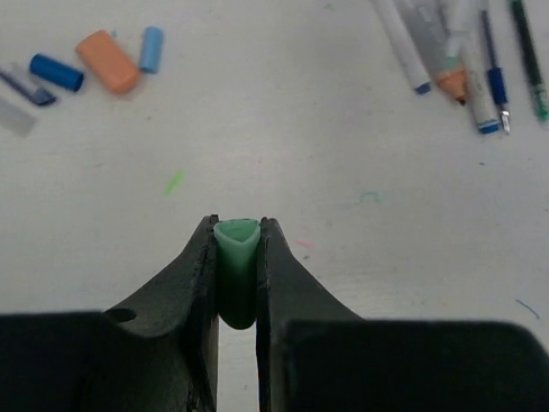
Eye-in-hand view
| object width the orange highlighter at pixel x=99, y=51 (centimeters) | 2 |
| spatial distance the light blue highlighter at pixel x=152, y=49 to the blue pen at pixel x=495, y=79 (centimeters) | 26 |
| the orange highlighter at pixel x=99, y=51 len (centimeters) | 4 |
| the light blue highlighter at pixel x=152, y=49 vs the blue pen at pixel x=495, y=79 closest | light blue highlighter |
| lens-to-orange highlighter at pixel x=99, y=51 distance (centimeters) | 28 |
